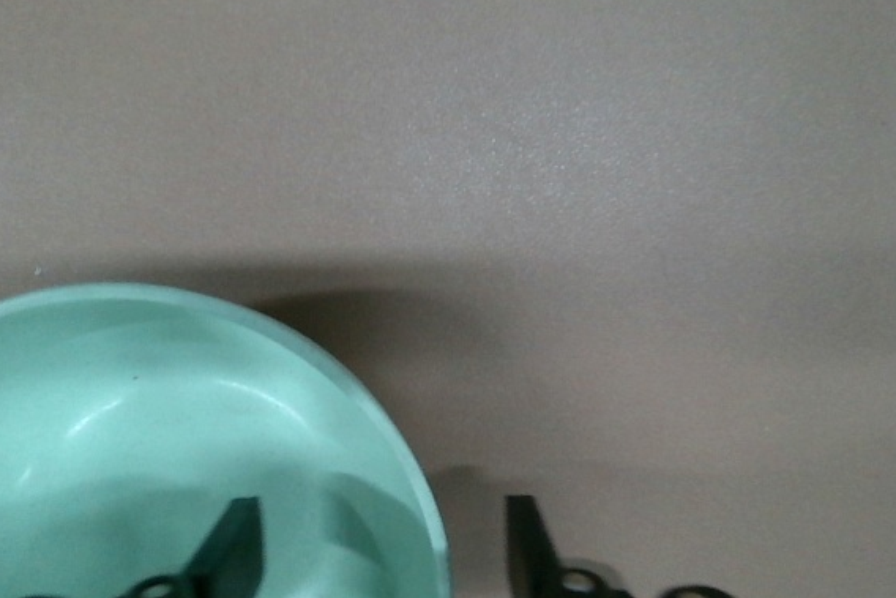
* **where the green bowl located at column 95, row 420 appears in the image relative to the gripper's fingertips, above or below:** above
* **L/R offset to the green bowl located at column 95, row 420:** left by 76 mm
